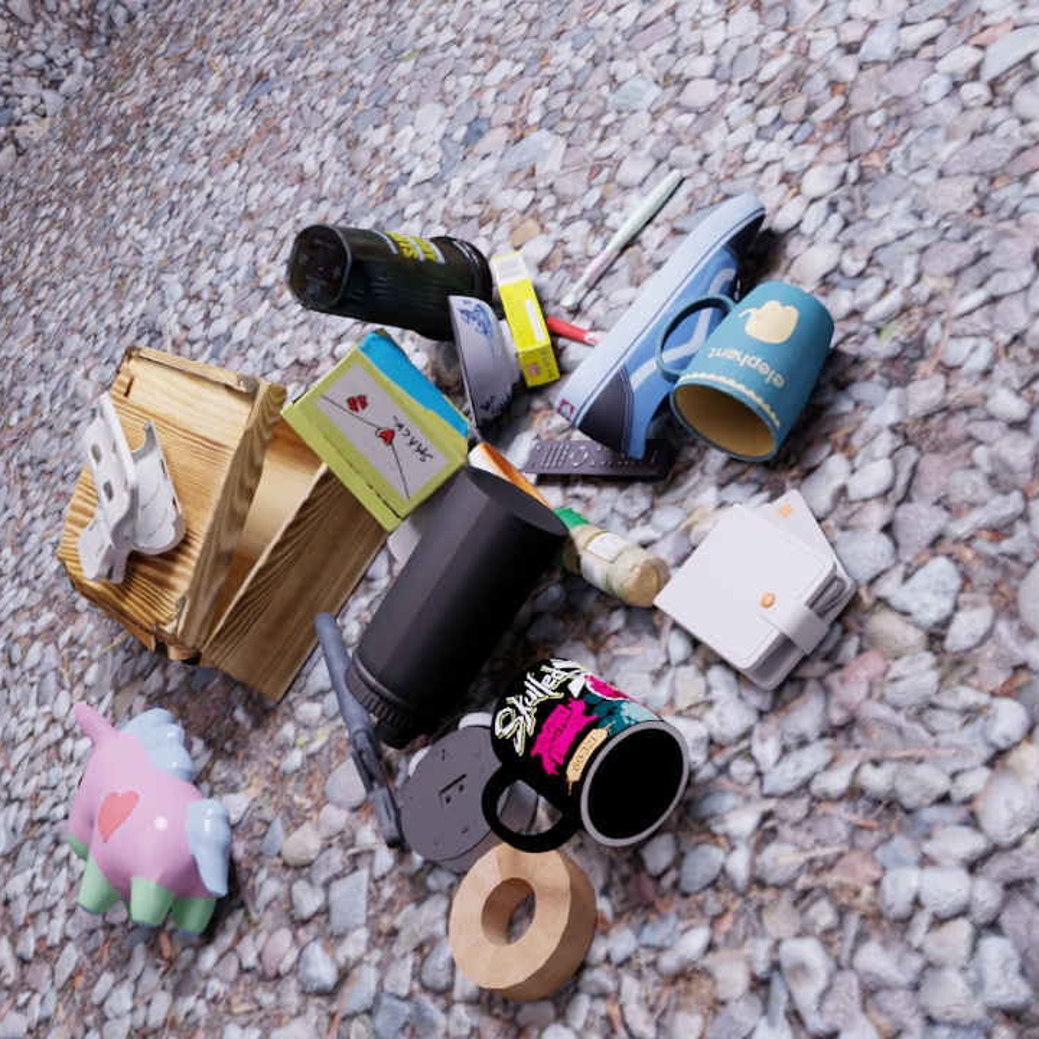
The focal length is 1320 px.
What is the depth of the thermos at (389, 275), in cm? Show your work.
Edge pixels: (290, 252), (491, 300)
Real size across the line of sight: about 18.0 cm
Apparent size = sqrt((491 - 290)^2 + (300 - 252)^2) = 207 px
Depth = focal length * real size / apparent size = 1320 * 18.0 / 207 = 114.8 cm
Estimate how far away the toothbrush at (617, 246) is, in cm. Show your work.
Edge pixels: (678, 170), (564, 310)
Real size across the line of sight: about 15.6 cm
Apparent size = sqrt((678 - 564)^2 + (310 - 170)^2) = 181 px
Depth = focal length * real size / apparent size = 1320 * 15.6 / 181 = 113.8 cm
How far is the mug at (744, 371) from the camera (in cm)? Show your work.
Edge pixels: (654, 359), (826, 359)
Real size across the line of sight: about 11.7 cm
Apparent size = 826 - 654 = 172 px
Depth = focal length * real size / apparent size = 1320 * 11.7 / 172 = 89.8 cm
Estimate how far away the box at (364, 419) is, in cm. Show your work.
Edge pixels: (330, 369), (439, 489)
Real size across the line of sight: about 12.6 cm
Apparent size = sqrt((439 - 330)^2 + (489 - 369)^2) = 162 px
Depth = focal length * real size / apparent size = 1320 * 12.6 / 162 = 102.7 cm
